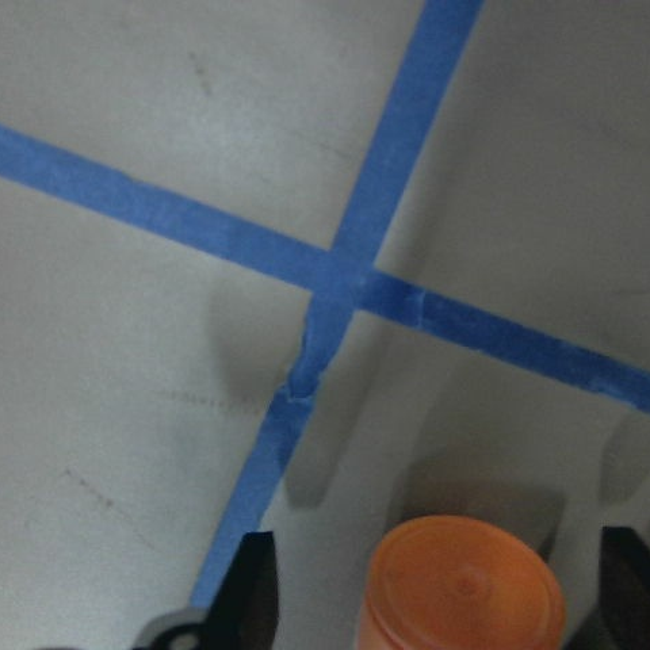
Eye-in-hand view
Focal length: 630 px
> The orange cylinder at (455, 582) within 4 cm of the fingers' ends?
yes
